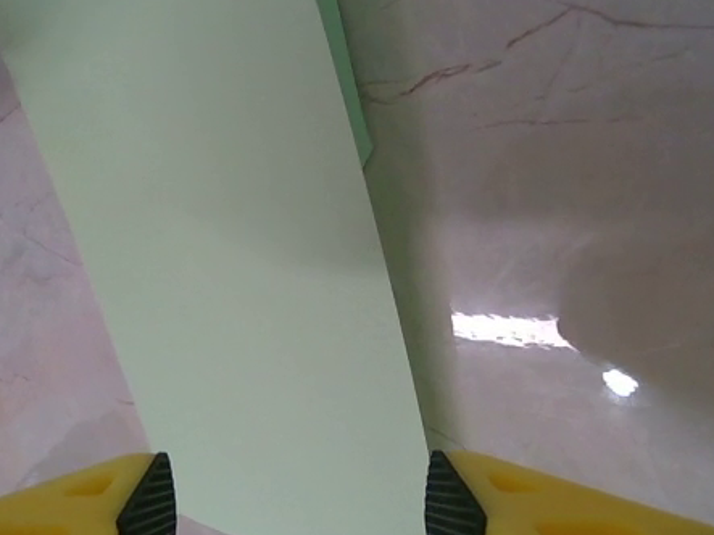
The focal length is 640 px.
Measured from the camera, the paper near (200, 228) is 5.6 inches away.
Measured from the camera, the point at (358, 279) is 4.9 inches away.
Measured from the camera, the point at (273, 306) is 5.5 inches away.
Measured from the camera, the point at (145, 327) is 6.8 inches away.
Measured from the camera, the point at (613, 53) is 3.4 inches away.
